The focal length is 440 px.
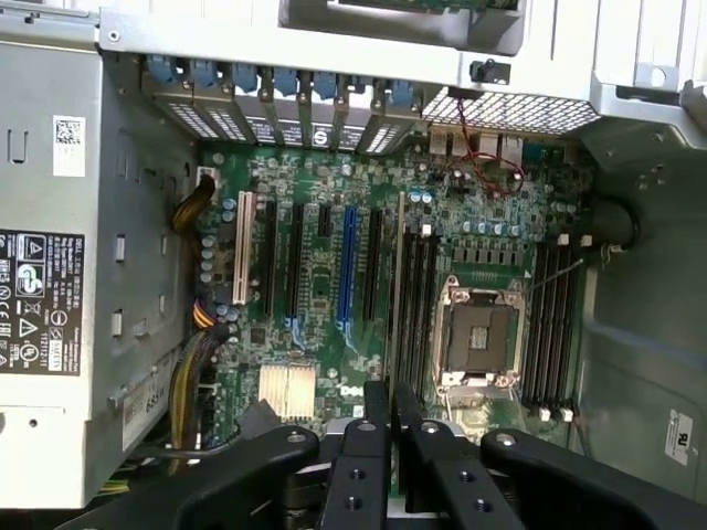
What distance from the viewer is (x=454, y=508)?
73 mm

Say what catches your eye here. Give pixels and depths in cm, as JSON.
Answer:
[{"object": "white barcode sticker", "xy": [69, 145], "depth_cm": 18.9}, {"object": "black label", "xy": [41, 303], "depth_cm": 19.3}]

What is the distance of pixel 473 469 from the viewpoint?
0.279 feet

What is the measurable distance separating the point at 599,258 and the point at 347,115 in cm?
25.0

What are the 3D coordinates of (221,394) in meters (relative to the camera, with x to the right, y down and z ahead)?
(-0.105, 0.100, 0.349)

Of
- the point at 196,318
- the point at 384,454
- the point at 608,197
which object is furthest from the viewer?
the point at 608,197

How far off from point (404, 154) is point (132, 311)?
0.753 feet

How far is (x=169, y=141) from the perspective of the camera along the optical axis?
0.28 metres

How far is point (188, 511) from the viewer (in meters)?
0.08

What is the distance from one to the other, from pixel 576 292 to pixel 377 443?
0.33 meters

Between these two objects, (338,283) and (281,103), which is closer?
(281,103)

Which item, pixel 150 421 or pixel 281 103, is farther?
pixel 150 421

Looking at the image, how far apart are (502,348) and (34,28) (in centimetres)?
36.3

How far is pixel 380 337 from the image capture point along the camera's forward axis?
358 millimetres

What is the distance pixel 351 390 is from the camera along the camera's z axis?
0.36 meters

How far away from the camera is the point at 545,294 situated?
368 mm

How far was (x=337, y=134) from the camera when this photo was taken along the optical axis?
11.46 inches

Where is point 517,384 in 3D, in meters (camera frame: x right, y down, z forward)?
(0.142, 0.099, 0.373)
